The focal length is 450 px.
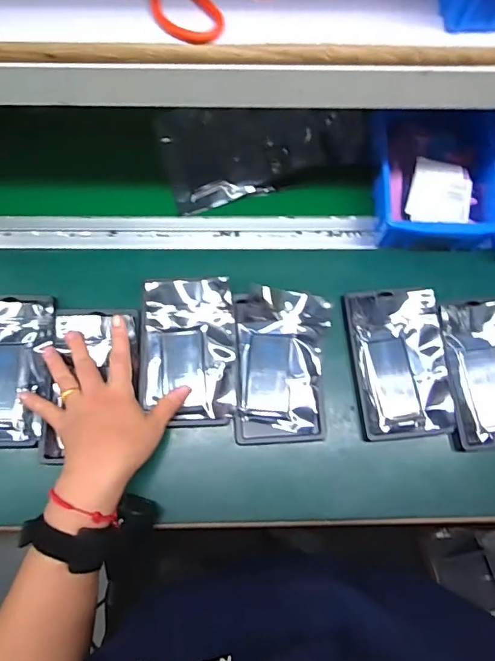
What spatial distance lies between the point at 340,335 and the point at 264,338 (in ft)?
0.272

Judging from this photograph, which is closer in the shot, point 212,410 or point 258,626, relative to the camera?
point 258,626

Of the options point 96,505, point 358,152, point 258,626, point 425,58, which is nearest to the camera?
point 258,626

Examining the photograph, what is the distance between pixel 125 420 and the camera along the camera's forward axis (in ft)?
1.354

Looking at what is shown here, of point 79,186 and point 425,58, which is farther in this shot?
point 79,186

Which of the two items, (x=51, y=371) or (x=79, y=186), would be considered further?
(x=79, y=186)

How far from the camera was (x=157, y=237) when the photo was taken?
53.7cm

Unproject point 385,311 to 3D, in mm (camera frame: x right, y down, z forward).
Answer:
(152, -21, 499)

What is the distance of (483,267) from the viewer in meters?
0.532

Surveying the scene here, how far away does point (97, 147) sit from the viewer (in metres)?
0.614

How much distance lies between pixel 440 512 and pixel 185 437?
274 millimetres

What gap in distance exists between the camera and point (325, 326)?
18.95 inches

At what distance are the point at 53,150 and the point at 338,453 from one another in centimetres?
51.8

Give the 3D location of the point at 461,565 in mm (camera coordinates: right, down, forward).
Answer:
(355, 389, 753)

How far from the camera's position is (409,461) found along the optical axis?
474mm

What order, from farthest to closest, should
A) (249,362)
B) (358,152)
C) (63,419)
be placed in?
1. (358,152)
2. (249,362)
3. (63,419)

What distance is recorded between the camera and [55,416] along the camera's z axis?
0.436 meters

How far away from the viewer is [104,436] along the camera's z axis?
1.287ft

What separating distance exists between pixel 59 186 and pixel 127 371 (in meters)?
0.327

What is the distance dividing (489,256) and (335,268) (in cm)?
17.9

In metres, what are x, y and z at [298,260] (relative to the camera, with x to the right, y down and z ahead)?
(0.059, -0.082, 0.527)

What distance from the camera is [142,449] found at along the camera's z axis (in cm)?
41.5

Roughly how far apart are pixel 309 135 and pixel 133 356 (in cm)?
32.8
